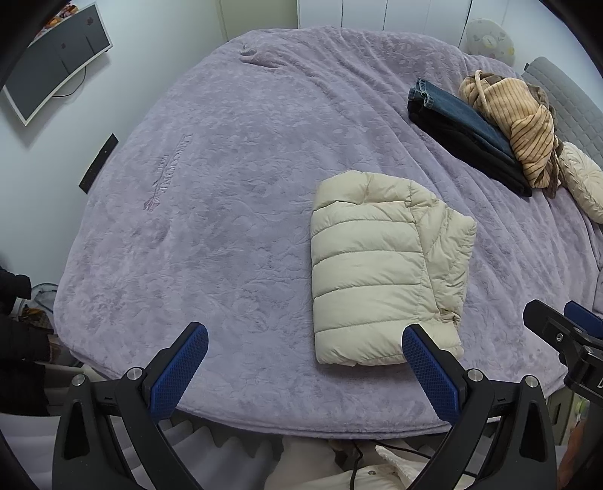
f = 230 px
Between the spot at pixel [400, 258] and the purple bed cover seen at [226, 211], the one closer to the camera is the spot at pixel [400, 258].
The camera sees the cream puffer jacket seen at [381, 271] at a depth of 26.2 cm.
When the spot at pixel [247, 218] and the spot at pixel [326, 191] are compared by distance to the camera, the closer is the spot at pixel [326, 191].
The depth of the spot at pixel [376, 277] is 26.0 cm.
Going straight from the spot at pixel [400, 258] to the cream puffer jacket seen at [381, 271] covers 3.1 cm.
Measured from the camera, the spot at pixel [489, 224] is 38.9 cm away.
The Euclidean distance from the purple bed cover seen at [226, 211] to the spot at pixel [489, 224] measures 55.3 cm.
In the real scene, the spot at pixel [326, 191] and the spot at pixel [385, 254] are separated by 13.3 cm, point to point.
